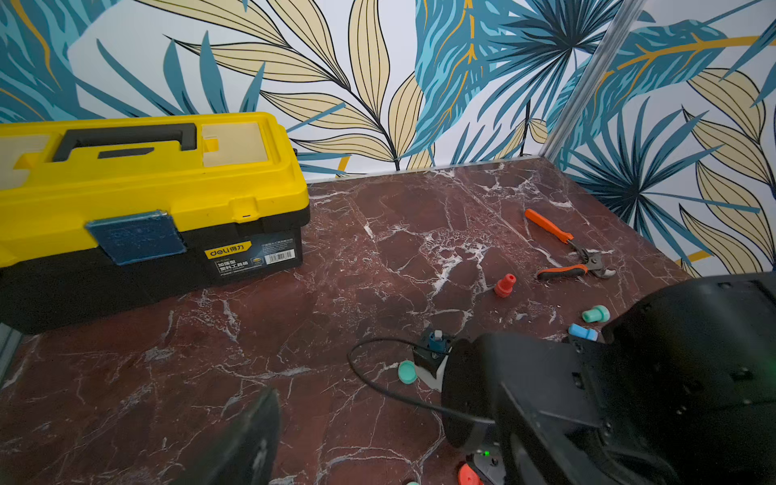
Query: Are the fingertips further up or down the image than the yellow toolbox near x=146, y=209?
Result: Down.
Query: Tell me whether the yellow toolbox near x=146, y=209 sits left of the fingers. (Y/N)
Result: Y.
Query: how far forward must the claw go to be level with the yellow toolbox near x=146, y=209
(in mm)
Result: About 201 mm.
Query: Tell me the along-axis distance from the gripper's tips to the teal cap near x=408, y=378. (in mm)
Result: About 183 mm.
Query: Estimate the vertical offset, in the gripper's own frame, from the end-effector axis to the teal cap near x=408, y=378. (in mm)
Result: Down: 227 mm.
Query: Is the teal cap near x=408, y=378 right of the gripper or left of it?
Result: Right.
